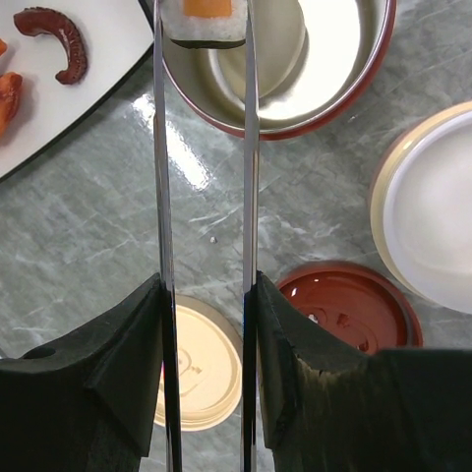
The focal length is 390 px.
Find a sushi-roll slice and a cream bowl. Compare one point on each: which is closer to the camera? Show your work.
Sushi-roll slice: pixel (208, 20), depth ≈ 16.6 cm
Cream bowl: pixel (461, 206), depth ≈ 23.4 cm
Compare the depths: 16.6 < 23.4
Closer to the camera: sushi-roll slice
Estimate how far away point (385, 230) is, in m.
0.210
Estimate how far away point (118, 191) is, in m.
0.307
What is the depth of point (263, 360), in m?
0.106
